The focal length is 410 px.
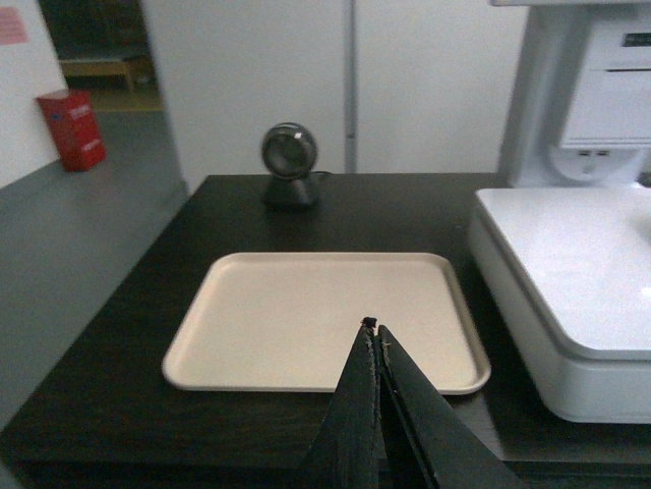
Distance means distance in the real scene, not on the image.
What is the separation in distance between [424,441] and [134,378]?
0.390 m

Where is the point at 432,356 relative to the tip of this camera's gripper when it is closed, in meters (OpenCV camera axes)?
(0.085, 0.076, 0.294)

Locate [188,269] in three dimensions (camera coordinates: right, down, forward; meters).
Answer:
(-0.195, 0.021, 0.539)

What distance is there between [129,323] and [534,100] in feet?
1.891

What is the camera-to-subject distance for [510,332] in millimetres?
418

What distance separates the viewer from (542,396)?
0.328m

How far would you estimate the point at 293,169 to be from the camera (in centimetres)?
65.7

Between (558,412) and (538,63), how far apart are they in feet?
1.423

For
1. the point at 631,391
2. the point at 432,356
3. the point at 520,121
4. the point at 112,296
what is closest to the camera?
the point at 631,391

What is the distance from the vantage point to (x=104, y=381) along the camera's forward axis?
1.254 feet

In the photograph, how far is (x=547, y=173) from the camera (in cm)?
57.8

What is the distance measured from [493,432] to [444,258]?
0.848 feet

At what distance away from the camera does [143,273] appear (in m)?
0.534

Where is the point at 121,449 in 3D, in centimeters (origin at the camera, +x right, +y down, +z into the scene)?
(-17.4, 15.9, 32.8)

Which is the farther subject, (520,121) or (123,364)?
(520,121)

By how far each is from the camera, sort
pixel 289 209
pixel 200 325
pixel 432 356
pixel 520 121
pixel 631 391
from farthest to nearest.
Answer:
pixel 289 209, pixel 520 121, pixel 200 325, pixel 432 356, pixel 631 391

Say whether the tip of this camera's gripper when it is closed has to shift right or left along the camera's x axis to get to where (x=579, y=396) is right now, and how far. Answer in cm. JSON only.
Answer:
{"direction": "right", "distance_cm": 17.3}

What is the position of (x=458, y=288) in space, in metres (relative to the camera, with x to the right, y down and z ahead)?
(0.141, 0.041, 0.472)

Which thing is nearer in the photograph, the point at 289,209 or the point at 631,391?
the point at 631,391

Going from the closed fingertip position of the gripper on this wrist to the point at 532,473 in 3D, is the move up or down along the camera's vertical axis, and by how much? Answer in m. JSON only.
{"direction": "down", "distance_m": 0.144}

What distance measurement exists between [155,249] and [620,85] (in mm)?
639

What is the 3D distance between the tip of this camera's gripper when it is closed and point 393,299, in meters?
0.377

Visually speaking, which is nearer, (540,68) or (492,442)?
(492,442)

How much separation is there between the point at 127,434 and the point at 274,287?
219 millimetres

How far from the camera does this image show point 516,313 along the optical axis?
1.245 ft

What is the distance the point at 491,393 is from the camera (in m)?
0.356

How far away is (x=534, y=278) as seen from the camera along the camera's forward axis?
353mm
